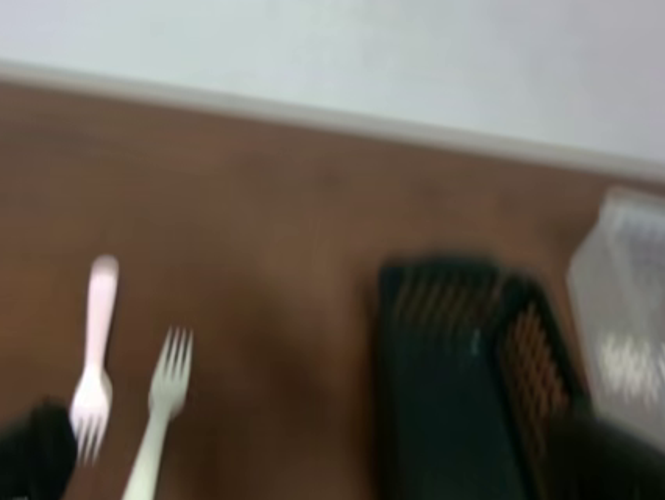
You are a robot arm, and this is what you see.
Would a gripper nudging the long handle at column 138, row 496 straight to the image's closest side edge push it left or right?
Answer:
Left
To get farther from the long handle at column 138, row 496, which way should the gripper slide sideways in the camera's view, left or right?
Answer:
Right
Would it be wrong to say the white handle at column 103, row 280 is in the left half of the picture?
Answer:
No
